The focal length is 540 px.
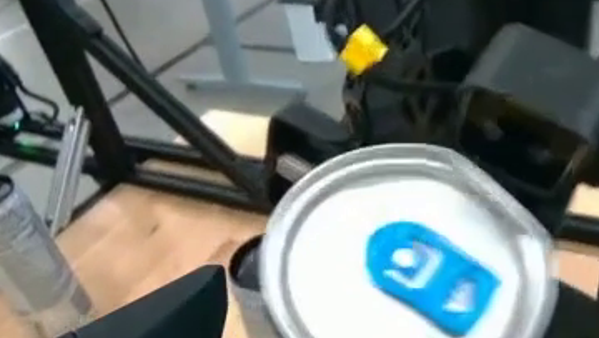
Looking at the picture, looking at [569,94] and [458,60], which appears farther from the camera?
[458,60]

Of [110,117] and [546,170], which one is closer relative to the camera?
[546,170]

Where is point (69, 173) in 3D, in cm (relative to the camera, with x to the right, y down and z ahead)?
(-26.0, 0.7, 65.5)

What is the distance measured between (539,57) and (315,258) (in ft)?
0.398

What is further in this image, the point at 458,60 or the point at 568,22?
the point at 458,60

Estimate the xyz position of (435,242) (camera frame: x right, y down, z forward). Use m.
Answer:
(0.025, 0.013, 0.095)

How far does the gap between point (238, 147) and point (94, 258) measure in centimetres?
22.7

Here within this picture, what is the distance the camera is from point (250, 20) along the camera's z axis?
3.535 m

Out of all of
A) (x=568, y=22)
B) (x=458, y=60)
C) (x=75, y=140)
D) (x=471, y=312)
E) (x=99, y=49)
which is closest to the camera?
(x=471, y=312)

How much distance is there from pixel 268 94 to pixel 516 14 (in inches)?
96.86

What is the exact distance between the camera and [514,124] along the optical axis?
17.7 cm

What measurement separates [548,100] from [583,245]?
360mm

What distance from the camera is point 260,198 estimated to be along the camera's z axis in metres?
0.588

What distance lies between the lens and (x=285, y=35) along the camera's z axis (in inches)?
127.57

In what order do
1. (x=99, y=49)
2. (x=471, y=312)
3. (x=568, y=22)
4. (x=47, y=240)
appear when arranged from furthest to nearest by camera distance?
(x=99, y=49), (x=47, y=240), (x=568, y=22), (x=471, y=312)

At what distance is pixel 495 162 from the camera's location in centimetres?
19.8

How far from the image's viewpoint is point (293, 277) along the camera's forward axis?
0.323ft

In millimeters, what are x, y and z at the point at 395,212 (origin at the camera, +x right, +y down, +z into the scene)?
(19, 8, 102)

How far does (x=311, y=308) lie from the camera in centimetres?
9.5

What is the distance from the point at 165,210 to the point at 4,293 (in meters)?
0.212

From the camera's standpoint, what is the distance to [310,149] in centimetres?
22.2

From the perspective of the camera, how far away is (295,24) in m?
2.849

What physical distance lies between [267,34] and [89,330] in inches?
131.29
